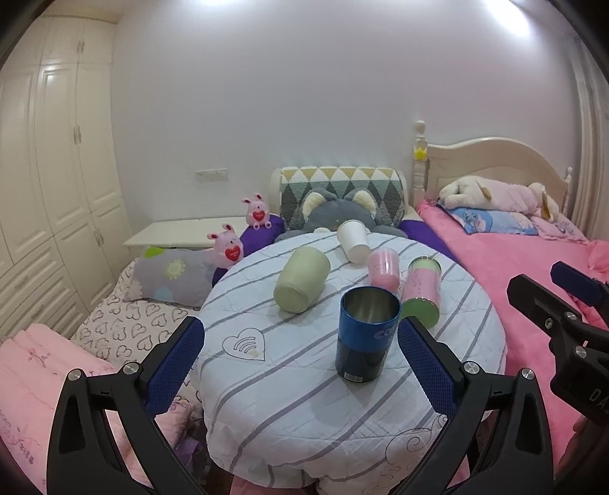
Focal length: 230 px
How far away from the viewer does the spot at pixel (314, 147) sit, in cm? 123.8 centimetres.
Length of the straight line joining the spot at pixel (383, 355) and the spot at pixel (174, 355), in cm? 21.9 centimetres.
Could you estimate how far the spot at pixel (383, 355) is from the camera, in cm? 22.8 centimetres.
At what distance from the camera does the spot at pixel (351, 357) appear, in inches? 9.1 inches.
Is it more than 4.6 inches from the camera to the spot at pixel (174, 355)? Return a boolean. False
